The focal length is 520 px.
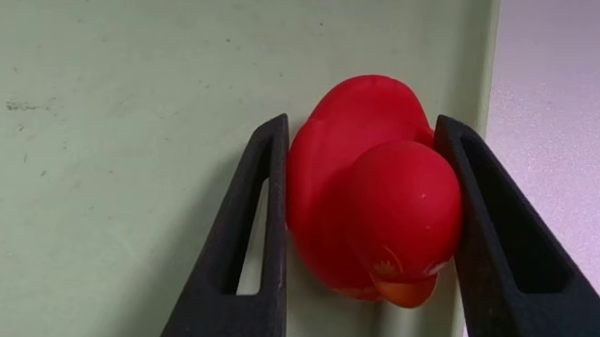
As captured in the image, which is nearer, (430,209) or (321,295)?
(430,209)

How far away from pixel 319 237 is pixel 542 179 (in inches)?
3.32

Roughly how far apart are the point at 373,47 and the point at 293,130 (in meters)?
0.037

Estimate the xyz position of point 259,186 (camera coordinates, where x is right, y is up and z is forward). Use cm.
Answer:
(-0.8, -0.4, 10.6)

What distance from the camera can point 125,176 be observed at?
0.423ft

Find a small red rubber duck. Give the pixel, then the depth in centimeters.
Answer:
(370, 198), 9.4 centimeters

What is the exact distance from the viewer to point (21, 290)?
118mm

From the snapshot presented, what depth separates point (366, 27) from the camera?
0.502ft

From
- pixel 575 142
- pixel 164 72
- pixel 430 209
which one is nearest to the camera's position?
pixel 430 209

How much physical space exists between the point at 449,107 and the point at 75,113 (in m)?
0.102

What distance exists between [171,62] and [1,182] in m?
0.050

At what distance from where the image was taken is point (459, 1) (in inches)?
6.33

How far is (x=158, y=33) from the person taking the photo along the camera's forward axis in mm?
140

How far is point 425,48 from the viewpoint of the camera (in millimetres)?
155

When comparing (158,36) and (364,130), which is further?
(158,36)

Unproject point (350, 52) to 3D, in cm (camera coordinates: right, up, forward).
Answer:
(1.5, 3.4, 14.9)

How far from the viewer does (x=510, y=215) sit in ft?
0.301

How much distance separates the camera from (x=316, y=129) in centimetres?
11.3
